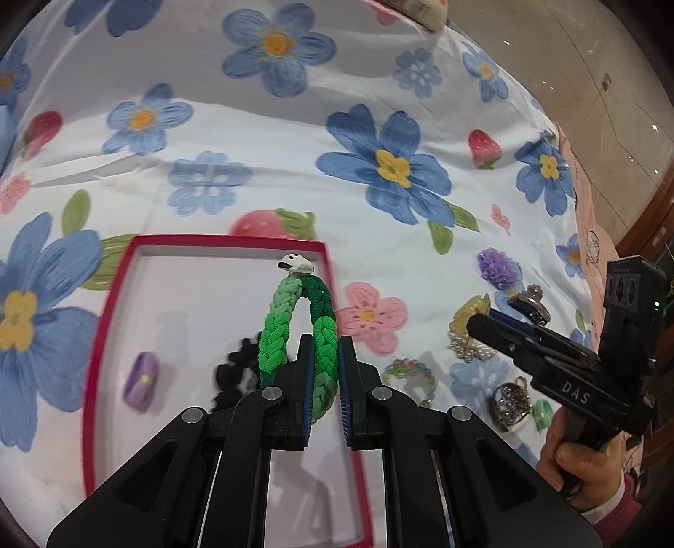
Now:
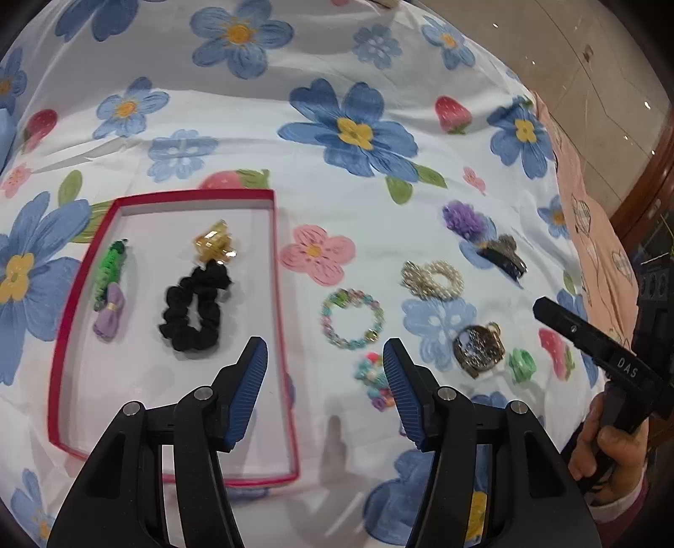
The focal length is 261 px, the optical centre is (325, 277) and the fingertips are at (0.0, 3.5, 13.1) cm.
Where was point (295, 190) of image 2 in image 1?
[343, 239]
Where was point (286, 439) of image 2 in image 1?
[355, 510]
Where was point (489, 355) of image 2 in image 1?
[518, 409]
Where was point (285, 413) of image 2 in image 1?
[354, 488]
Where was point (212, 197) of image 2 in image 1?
[255, 245]
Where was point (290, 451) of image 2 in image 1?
[358, 521]
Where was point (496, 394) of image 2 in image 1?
[522, 445]
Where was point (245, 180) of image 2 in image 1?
[288, 224]
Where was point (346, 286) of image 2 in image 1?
[401, 356]
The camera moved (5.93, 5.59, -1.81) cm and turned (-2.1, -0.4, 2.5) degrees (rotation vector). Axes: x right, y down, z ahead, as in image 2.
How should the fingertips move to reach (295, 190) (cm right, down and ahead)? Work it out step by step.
Match in image 1: (343, 239)
Lens distortion: small
Without the rotation = (343, 239) rotated by (2.1, 0.4, -2.5) degrees = (343, 228)
Parallax in x = 343 - 295 = 48 px
Pixels from centre = 343 - 325 = 18 px
Depth = (focal length * move right - pixels from centre * move ahead) / parallax = (261 * 5.93 - 18 * (-1.81)) / 48 = (1547.73 - (-32.58)) / 48 = 1580.31 / 48 = 32.9 cm
Right of the camera: about -3.9 cm
Down from the camera: about -11.5 cm
Offset = (right, down, depth) - fingertips = (-3.9, -11.5, 32.9) - (0.0, 3.5, 13.1) = (-3.9, -15.0, 19.8) cm
Between the fingers? no
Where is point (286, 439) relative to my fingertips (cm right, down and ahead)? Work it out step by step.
Match in image 1: (355, 510)
Lens distortion: too large to triangulate
Depth by eye: about 16.3 cm
Right of the camera: about -2.8 cm
Down from the camera: about 11.9 cm
Offset = (right, down, depth) - fingertips = (-2.8, 11.9, 16.3) - (0.0, 3.5, 13.1) = (-2.8, 8.4, 3.2) cm
Between the fingers? no
